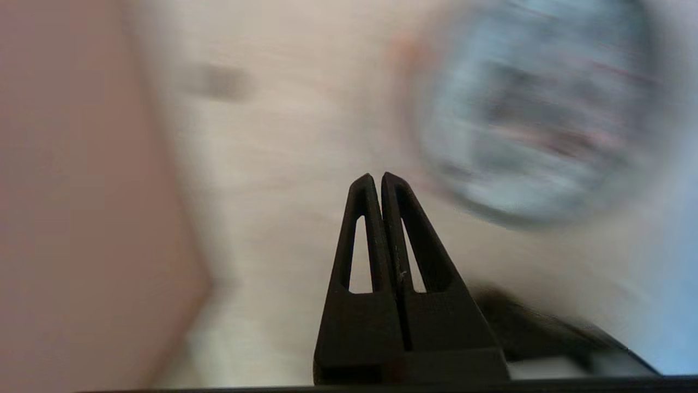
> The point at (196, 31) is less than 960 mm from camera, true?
Yep.
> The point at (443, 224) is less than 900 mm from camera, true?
Yep.
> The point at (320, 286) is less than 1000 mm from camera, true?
Yep.
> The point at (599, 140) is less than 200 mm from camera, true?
Nope.
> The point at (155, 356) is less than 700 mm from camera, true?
Yep.
